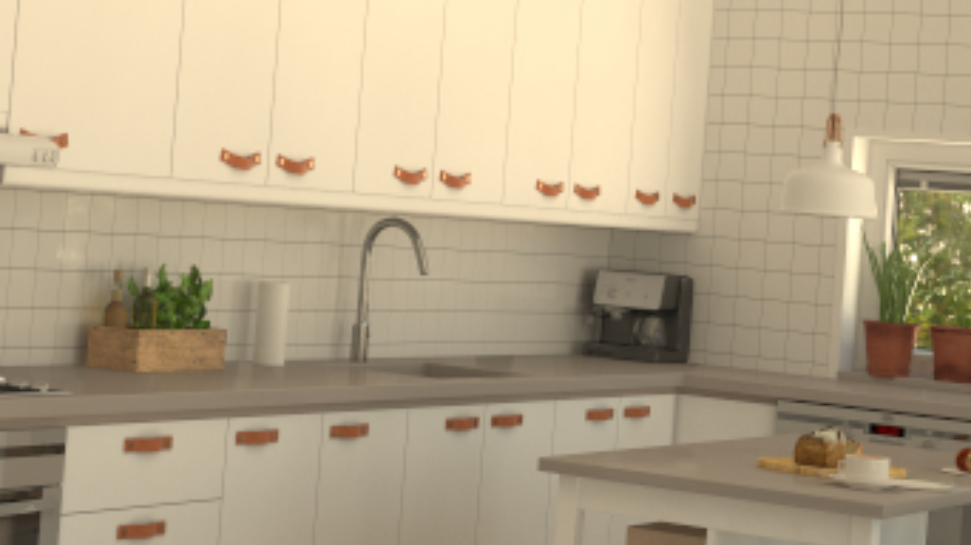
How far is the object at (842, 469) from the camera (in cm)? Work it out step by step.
Endpoints: (756, 463), (905, 472)
Real span ~ 33.7 cm
Span in the image = sqrt((905 - 756)**2 + (472 - 463)**2) = 149 px
Focal length ~ 2520 px
Distance = focal length * real span / span in the image = 2520 * 33.7 / 149 = 570.0 cm
